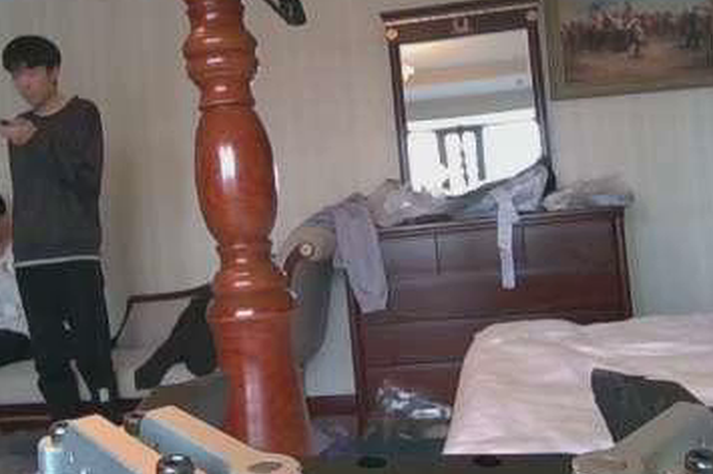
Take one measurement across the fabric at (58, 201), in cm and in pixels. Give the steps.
True size: about 57.8 cm
Endpoints: (54, 112), (61, 258)
Size in the image = sqrt((61 - 54)^2 + (258 - 112)^2) = 146 px
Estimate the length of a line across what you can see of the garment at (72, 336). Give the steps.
True size: about 29.2 cm
Endpoints: (32, 345), (109, 329)
Size in the image = sqrt((109 - 32)^2 + (345 - 329)^2) = 79 px
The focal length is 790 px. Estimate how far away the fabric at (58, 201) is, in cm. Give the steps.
Distance = focal length * true size / size in the image = 790 * 57.8 / 146 = 312.8 cm
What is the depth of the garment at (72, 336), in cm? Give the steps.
Distance = focal length * true size / size in the image = 790 * 29.2 / 79 = 292.0 cm
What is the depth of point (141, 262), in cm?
402.8
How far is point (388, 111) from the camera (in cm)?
383.6
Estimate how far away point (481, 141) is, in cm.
373.4
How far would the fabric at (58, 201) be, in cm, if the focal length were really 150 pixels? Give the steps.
Distance = focal length * true size / size in the image = 150 * 57.8 / 146 = 59.4 cm
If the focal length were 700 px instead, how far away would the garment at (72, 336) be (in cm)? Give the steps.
Distance = focal length * true size / size in the image = 700 * 29.2 / 79 = 258.7 cm
